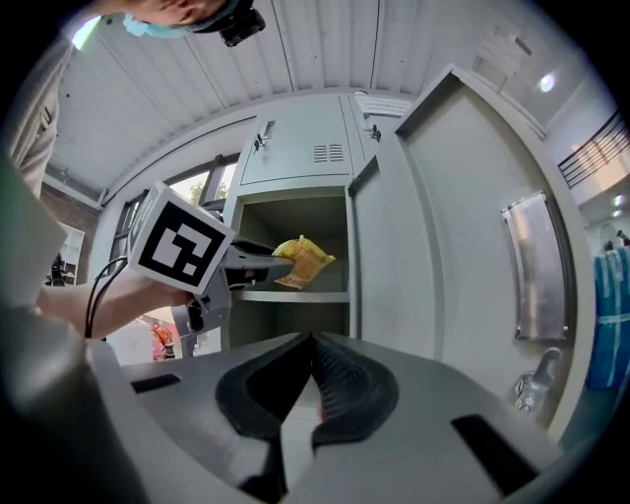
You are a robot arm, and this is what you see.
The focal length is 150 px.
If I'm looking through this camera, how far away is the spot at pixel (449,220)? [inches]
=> 4.1
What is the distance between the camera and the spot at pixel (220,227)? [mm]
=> 104
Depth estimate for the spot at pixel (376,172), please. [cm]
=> 20.3
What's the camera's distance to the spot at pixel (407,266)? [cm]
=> 13.5
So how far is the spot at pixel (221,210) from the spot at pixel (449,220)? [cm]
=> 143.8
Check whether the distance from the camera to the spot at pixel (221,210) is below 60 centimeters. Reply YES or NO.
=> NO
